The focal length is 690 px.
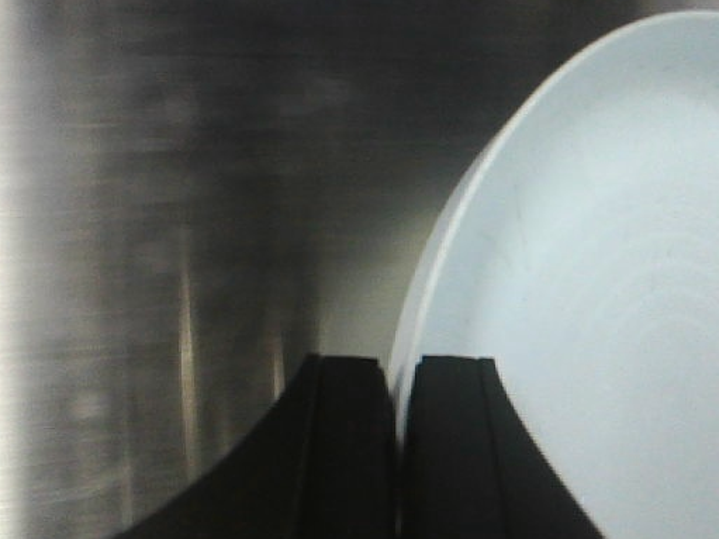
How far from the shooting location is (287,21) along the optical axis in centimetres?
23.0

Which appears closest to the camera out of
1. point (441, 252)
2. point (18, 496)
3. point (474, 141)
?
point (441, 252)

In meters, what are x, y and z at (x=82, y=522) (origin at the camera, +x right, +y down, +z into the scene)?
(-0.077, 0.071, 0.201)

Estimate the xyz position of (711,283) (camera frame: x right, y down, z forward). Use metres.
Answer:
(0.087, 0.003, 0.171)

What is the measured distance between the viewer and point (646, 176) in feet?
0.530

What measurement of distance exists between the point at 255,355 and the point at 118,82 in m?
0.095

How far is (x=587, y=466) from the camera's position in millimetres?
158

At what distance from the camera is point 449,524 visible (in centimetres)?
7.5

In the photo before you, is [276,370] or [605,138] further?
[276,370]

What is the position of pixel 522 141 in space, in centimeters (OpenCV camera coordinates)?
(3.3, -2.6, 13.9)

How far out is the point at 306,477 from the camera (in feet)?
0.260

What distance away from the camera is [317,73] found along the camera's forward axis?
0.229m

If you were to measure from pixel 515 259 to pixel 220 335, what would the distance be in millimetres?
103

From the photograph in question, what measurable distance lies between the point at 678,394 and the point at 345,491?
0.120 meters

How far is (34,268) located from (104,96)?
0.057 metres

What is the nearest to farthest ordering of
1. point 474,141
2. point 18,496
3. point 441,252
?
point 441,252
point 18,496
point 474,141

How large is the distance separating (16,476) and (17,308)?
1.84 inches

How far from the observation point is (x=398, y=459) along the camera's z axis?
90 mm

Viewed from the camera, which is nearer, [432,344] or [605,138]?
[432,344]

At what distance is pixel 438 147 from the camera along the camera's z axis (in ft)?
0.758

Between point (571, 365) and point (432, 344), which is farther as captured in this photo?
point (571, 365)

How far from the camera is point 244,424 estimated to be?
0.691ft

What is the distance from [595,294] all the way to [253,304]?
10.4 cm
